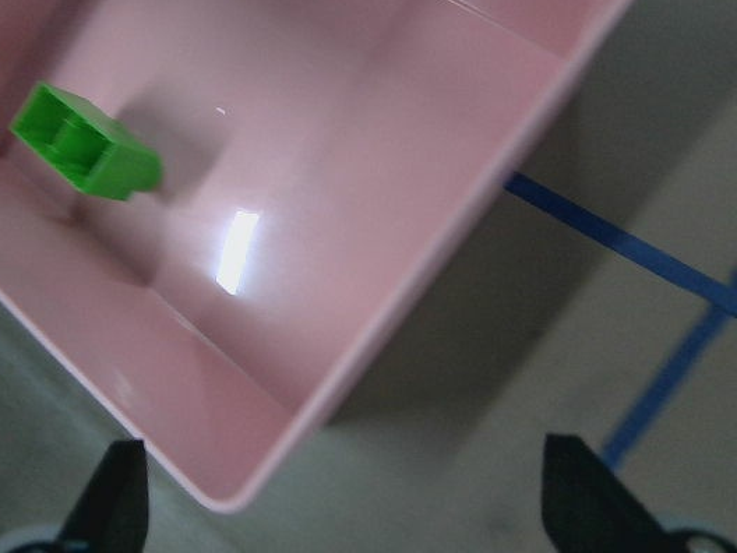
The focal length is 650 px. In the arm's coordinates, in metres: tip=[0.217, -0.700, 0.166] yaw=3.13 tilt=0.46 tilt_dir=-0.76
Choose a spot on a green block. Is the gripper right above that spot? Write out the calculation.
Green block: pixel (90, 148)
Going straight down, the gripper lands at: (437, 397)
Error right in the picture ≈ -0.170 m
Error up in the picture ≈ 0.132 m
Picture right, in the arm's axes = (cos(yaw), sin(yaw)) = (cos(3.13), sin(3.13)) = (-1.000, 0.012)
Picture up, in the arm's axes = (-sin(yaw), cos(yaw)) = (-0.012, -1.000)
Move = error right * picture right + error up * picture up = -0.170 * (-1.000, 0.012) + 0.132 * (-0.012, -1.000) = (0.168, -0.134) m
Goal = tip + move = (0.217, -0.700) + (0.168, -0.134) = (0.385, -0.834) m
Length of the move = sqrt(0.168^2 + (-0.134)^2) = 0.215 m
Lined up (within 0.02 m)? 0.215 >= 0.02, so no
